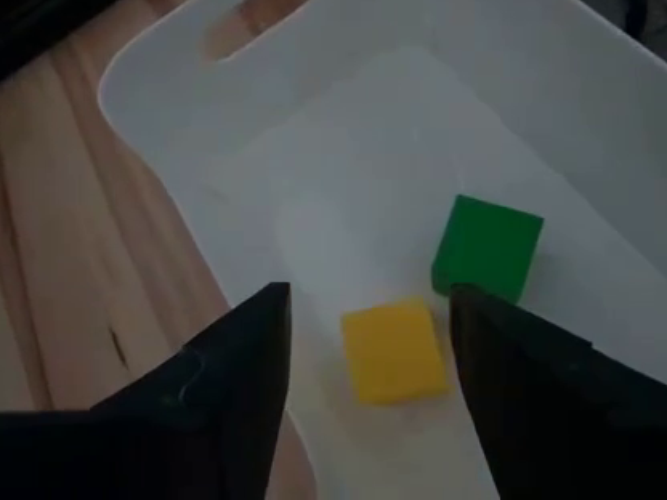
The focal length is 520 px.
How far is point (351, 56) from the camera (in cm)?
24.7
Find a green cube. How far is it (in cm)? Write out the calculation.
Location: (486, 249)
Opposite edges: (441, 241), (530, 267)
Size in the image = √((530 - 441)² + (267 - 241)²) = 93 px
True size ≈ 3.0 cm
Depth = focal length · true size / size in the image = 520 · 3.0 / 93 = 16.8 cm
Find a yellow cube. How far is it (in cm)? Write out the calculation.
Location: (392, 348)
Opposite edges: (384, 304), (403, 402)
Size in the image = √((403 - 384)² + (402 - 304)²) = 100 px
True size ≈ 3.2 cm
Depth = focal length · true size / size in the image = 520 · 3.2 / 100 = 16.6 cm
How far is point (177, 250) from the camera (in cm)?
25.1
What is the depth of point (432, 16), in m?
0.233
